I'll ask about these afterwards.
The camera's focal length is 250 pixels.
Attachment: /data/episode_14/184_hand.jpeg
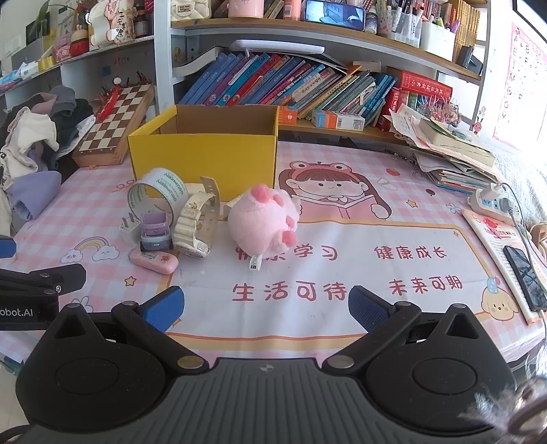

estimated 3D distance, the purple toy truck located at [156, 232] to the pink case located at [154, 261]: 3.6 centimetres
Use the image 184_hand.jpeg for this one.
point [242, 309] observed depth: 26.8 centimetres
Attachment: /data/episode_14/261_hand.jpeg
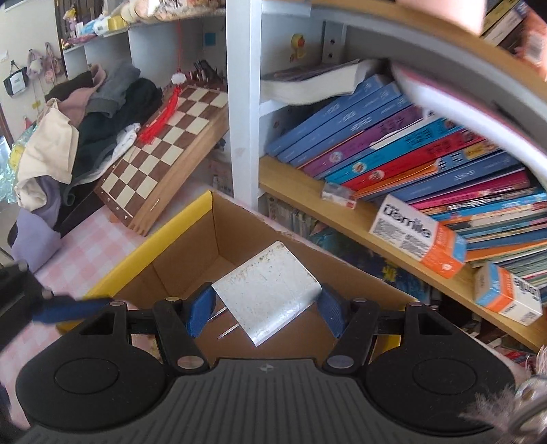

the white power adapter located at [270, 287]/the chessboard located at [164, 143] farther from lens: the chessboard
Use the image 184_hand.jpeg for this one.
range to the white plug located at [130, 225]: 32.2 centimetres
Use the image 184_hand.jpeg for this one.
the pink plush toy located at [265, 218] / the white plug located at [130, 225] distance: 19.1 centimetres
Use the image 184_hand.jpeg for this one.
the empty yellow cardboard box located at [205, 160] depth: 36.7 centimetres
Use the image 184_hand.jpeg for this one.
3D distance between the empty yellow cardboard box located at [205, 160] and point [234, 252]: 14.7 centimetres
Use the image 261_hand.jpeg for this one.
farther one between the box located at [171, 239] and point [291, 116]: point [291, 116]
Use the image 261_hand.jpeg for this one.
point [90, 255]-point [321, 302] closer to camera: point [321, 302]
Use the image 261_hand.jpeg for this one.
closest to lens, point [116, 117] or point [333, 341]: point [333, 341]
